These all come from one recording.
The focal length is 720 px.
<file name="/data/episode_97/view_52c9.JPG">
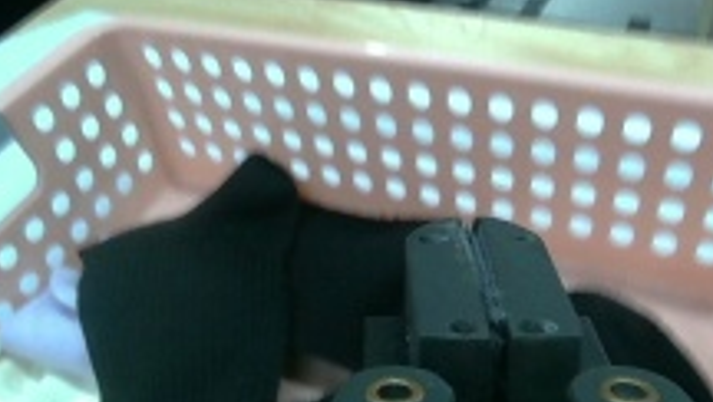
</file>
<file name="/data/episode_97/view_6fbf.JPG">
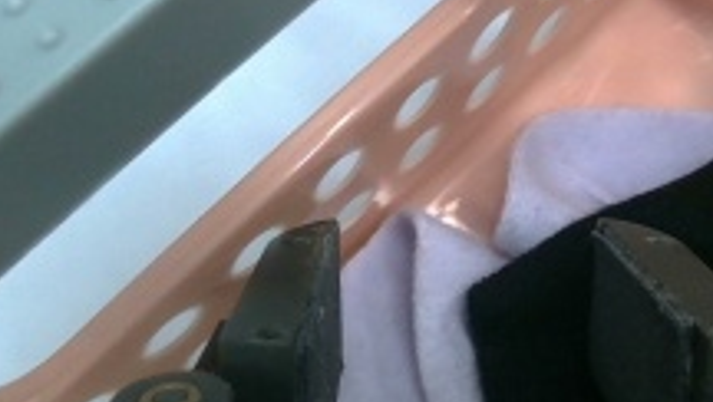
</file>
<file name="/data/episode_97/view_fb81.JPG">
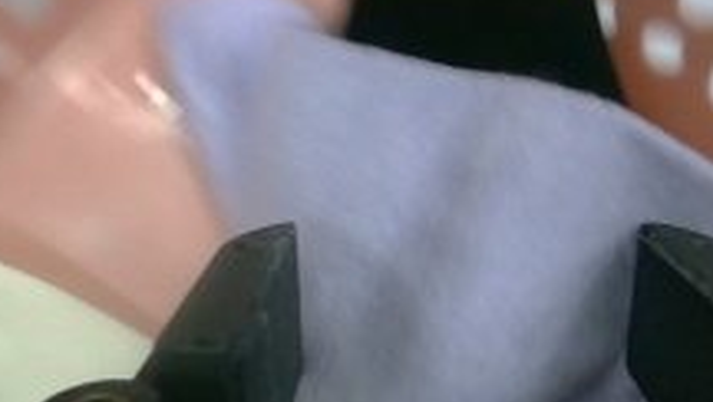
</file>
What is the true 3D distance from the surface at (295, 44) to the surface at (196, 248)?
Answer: Approx. 1.6 inches
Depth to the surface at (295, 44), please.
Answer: Approx. 5.0 inches
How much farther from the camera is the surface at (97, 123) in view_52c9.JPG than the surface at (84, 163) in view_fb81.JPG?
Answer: 6.3 inches
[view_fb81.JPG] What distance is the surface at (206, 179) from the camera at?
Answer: Approx. 5.3 inches
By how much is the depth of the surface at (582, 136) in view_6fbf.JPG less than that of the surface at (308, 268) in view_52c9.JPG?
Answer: 5.8 inches
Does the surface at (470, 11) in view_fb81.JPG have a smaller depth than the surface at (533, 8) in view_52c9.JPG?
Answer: Yes
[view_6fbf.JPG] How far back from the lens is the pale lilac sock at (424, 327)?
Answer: Approx. 3.9 inches
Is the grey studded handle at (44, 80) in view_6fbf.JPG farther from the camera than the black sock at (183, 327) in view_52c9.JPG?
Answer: No
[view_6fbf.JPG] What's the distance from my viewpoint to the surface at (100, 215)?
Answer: Approx. 5.5 inches
